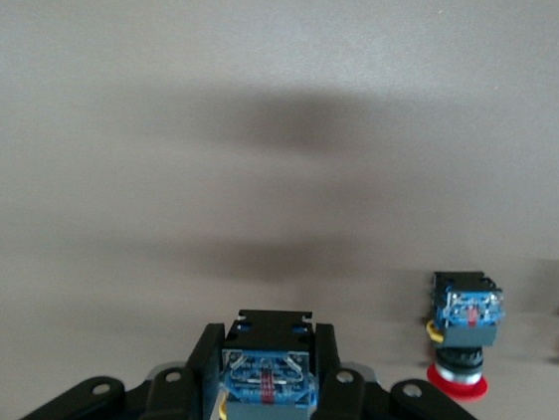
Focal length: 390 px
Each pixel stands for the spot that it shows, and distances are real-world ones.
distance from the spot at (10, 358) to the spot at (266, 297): 21.4cm
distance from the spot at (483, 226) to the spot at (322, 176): 10.8cm
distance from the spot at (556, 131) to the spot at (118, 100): 26.4cm
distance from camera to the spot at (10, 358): 31.1cm
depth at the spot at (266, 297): 27.1cm
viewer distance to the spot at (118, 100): 24.0cm
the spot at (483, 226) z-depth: 23.9cm
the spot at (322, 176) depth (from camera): 24.1cm
